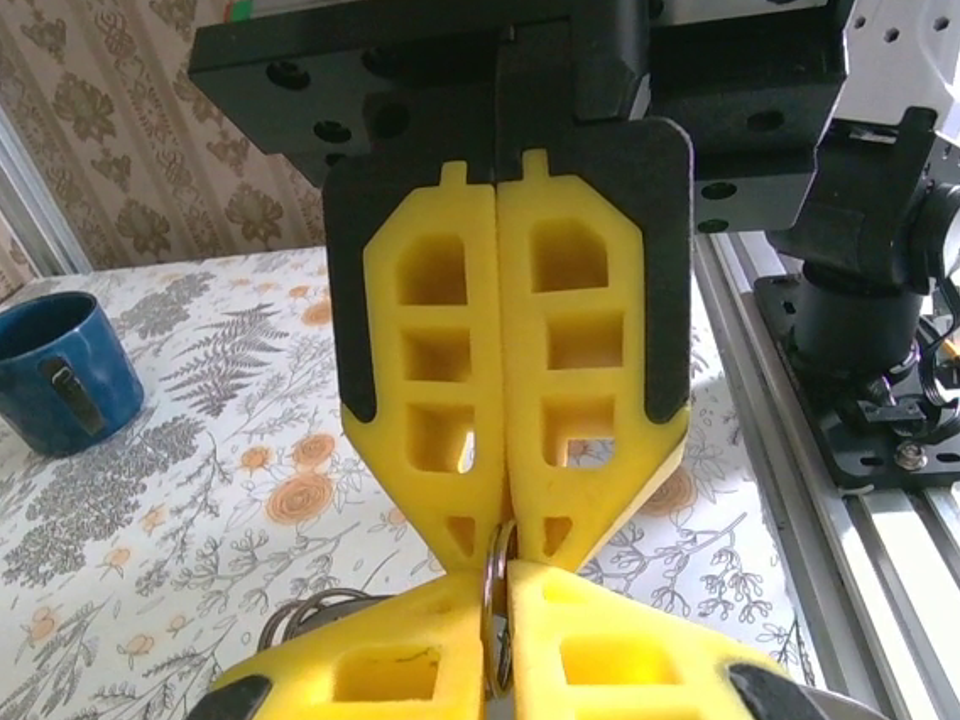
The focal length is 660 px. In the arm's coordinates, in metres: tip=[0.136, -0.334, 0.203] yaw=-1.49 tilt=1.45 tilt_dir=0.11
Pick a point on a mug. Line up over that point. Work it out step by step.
Mug: pixel (49, 372)
Going straight down, the gripper lands: below the picture
Gap right in the picture ~ -0.302 m
Gap up in the picture ~ 0.276 m
Picture right, in the arm's axes = (cos(yaw), sin(yaw)) = (cos(-1.49), sin(-1.49)) = (0.081, -0.997)
Picture up, in the arm's axes = (-sin(yaw), cos(yaw)) = (0.997, 0.081)
Move = gap right * picture right + gap up * picture up = -0.302 * (0.081, -0.997) + 0.276 * (0.997, 0.081) = (0.251, 0.323) m
Target = tip + move = (0.136, -0.334) + (0.251, 0.323) = (0.387, -0.011) m
Distance to move = sqrt(0.251**2 + 0.323**2) = 0.409 m
Lined up before the move (within 0.02 m)? 0.409 >= 0.02, so no
